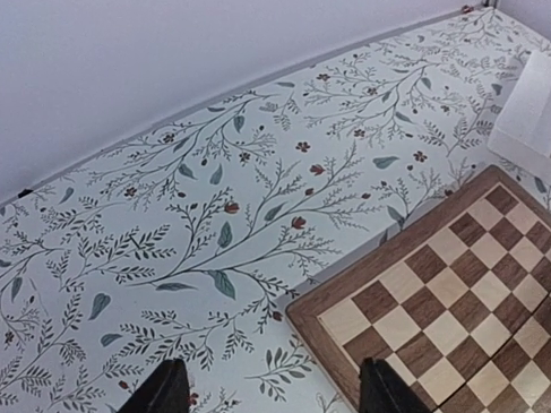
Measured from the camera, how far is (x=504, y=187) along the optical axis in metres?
0.371

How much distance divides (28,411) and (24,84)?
0.361 m

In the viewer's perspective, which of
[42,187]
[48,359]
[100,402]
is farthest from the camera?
[42,187]

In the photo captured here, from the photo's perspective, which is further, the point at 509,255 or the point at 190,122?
the point at 190,122

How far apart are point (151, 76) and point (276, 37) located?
0.193m

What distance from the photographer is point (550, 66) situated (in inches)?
19.85

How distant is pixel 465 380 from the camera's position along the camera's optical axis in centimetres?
26.4

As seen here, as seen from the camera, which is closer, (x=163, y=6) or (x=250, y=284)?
(x=250, y=284)

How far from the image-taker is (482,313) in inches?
11.60

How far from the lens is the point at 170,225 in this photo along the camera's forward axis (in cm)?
40.3

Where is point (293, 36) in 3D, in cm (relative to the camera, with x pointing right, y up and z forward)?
(2.8, 25.7, 54.6)

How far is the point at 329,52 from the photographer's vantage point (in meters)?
0.584

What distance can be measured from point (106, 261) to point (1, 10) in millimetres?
299

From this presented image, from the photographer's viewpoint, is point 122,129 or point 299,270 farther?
point 122,129

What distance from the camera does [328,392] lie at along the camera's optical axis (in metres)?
0.295

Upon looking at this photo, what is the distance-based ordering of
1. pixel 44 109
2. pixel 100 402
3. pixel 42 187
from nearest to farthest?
pixel 100 402 < pixel 44 109 < pixel 42 187

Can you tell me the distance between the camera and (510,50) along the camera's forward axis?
1.873 ft

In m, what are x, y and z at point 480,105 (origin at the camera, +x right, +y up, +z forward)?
(0.293, 0.140, 0.485)

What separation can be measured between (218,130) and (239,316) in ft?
0.808

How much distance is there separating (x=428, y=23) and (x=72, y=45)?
607 mm

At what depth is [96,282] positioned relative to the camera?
0.367m

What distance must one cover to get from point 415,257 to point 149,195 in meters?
0.294

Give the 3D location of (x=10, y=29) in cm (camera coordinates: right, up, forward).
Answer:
(-29.2, 18.9, 32.3)
